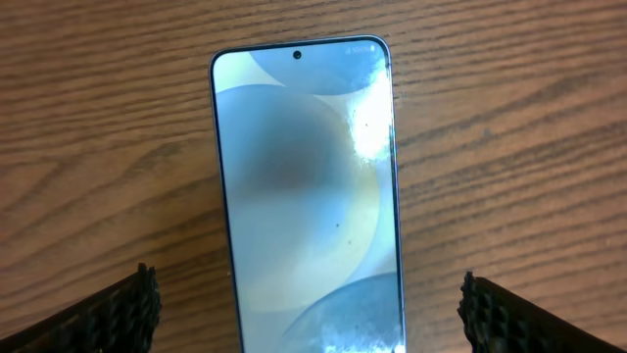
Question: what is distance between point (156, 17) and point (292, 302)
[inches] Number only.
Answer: 5.5

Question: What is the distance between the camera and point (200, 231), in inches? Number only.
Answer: 5.9

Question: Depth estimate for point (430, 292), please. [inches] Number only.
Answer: 5.9

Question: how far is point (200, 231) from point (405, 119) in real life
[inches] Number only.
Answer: 4.2

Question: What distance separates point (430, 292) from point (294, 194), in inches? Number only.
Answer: 3.2

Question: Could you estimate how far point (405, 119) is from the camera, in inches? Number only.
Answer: 5.6

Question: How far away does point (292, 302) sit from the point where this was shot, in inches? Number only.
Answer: 5.6

